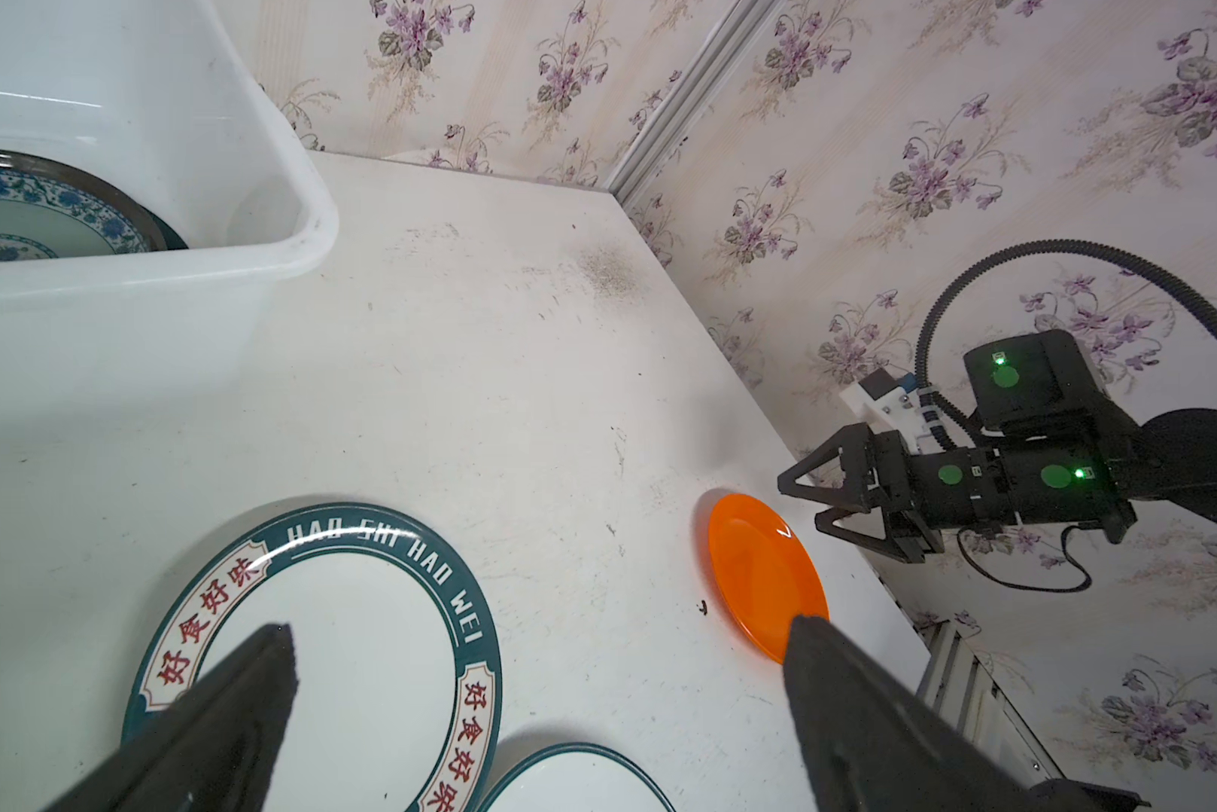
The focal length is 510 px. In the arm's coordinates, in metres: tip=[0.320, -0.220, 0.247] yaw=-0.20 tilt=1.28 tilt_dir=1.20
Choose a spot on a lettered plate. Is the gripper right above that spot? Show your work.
Lettered plate: at (334, 657)
Going straight down, the gripper lands at: (309, 787)
Gap right in the image ≈ -0.003 m
Gap up in the image ≈ 0.052 m
Image right, in the arm's axes = (cos(yaw), sin(yaw)) = (cos(-0.20), sin(-0.20)) = (0.980, -0.199)
Image up, in the arm's axes = (-sin(yaw), cos(yaw)) = (0.199, 0.980)
Move = gap right × image right + gap up × image up = -0.003 × (0.980, -0.199) + 0.052 × (0.199, 0.980) = (0.007, 0.052) m
Target = tip + move = (0.320, -0.220) + (0.007, 0.052) = (0.327, -0.168) m
Distance to move = √(0.007² + 0.052²) = 0.052 m
Lined up (within 0.02 m)? 0.052 ≥ 0.02, so no
